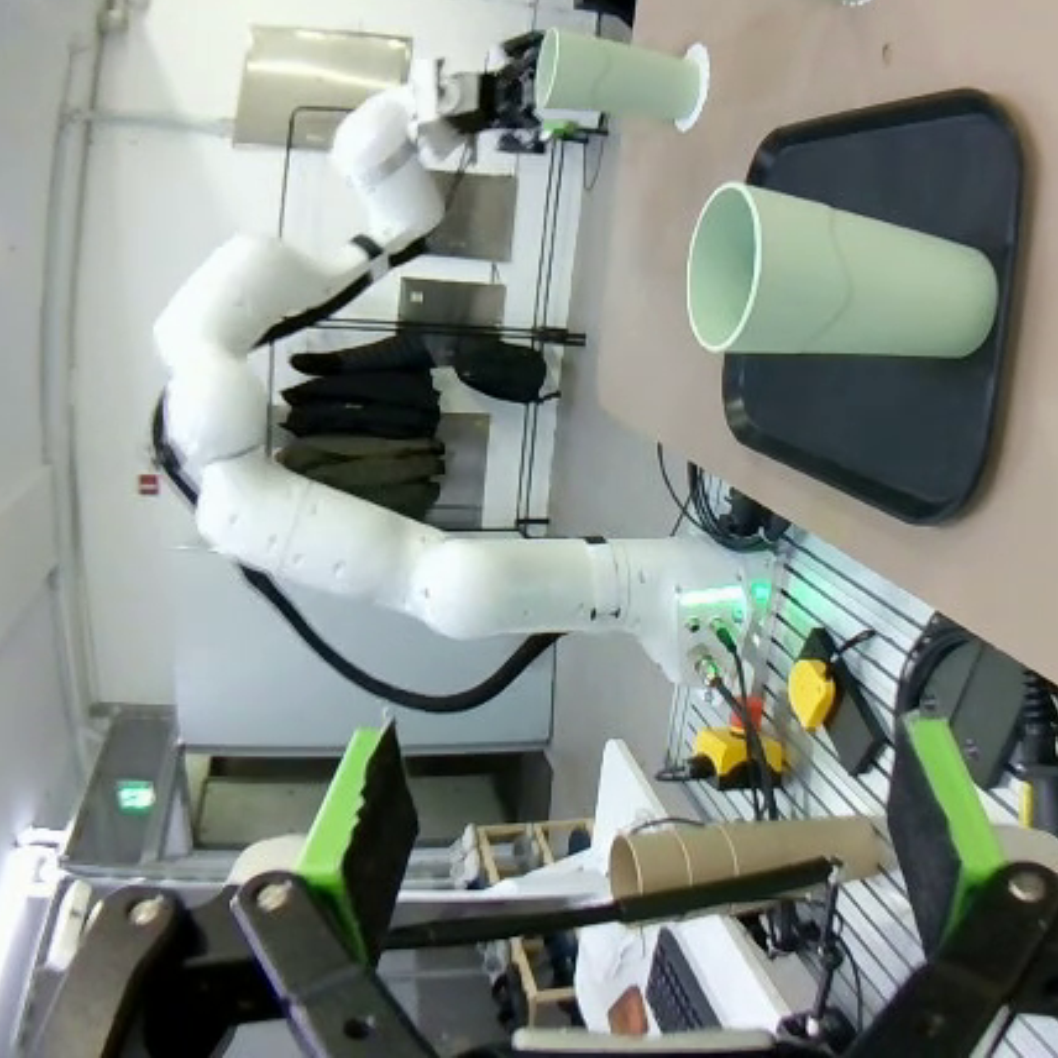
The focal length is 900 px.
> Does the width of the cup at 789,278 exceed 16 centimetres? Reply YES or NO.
NO.
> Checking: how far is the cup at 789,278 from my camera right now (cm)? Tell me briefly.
Looks like 41.5 centimetres.
